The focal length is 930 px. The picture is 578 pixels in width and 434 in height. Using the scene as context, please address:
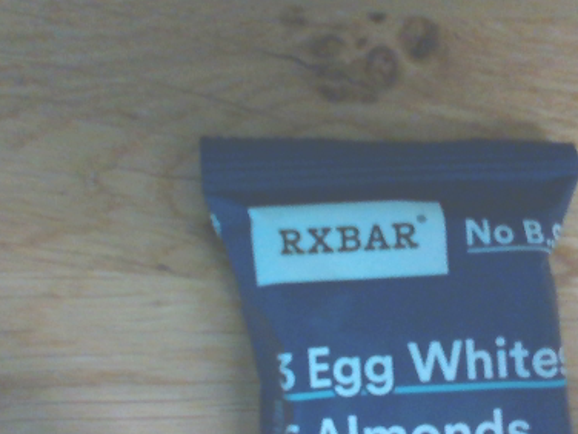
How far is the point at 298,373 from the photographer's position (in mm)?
148

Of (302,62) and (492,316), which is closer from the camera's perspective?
(492,316)

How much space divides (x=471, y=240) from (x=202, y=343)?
0.167 feet

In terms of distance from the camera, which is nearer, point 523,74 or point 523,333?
point 523,333

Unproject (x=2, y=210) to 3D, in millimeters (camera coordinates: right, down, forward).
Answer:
(-52, -1, 167)

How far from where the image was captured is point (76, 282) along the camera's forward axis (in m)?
0.166

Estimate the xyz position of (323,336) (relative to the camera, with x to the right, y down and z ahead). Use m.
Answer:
(0.006, 0.019, 0.150)

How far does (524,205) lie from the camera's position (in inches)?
6.25

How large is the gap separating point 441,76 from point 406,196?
30 mm

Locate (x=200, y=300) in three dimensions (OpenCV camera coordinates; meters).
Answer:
(-0.016, 0.015, 0.168)

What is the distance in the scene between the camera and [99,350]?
0.165 m

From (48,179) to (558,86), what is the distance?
0.314 feet

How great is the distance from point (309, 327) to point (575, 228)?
57mm

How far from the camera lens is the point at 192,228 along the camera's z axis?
0.169m

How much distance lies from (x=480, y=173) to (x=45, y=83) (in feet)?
0.261

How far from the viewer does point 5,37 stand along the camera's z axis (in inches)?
6.69

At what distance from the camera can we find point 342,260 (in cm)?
15.3

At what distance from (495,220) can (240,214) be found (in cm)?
4.2

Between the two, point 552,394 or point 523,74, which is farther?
point 523,74

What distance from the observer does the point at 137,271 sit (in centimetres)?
16.7

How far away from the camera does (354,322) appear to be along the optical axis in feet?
0.496
